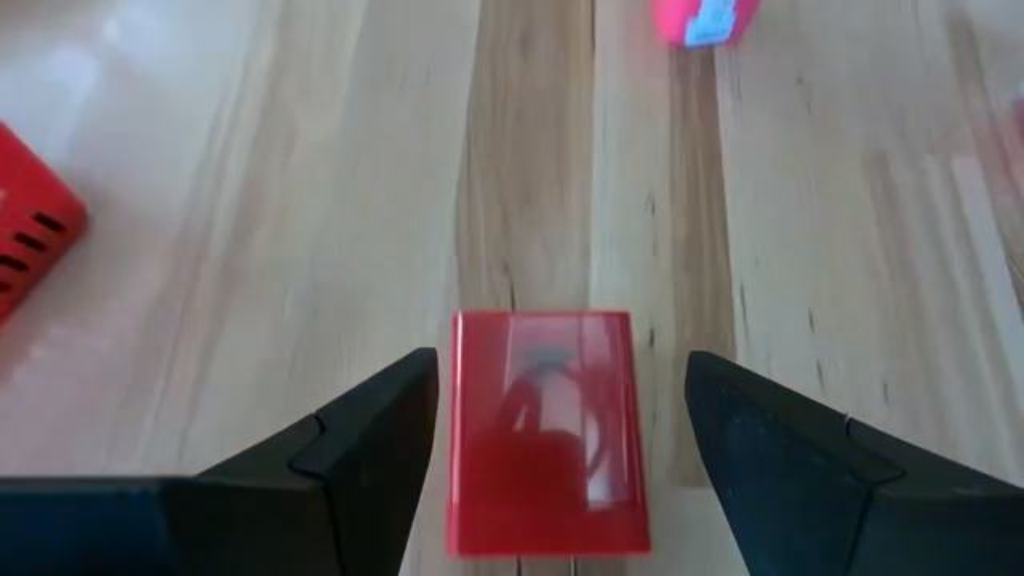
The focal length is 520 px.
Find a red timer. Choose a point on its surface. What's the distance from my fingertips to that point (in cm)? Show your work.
Where the fingertips would meet: at (562, 382), depth ≈ 11.0 cm
Red timer: at (549, 432), depth ≈ 11.9 cm
Ahead = object depth - fingertip depth = 11.9 - 11.0 = 0.9 cm
Right of the fingertips ≈ -0.2 cm
Down from the fingertips ≈ 1.3 cm
Total distance = √(ahead² + right² + down²) = √(0.9² + (-0.2)² + 1.3²) = 1.6 cm
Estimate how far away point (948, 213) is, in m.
0.170
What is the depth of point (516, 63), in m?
0.188
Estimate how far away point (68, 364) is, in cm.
15.0
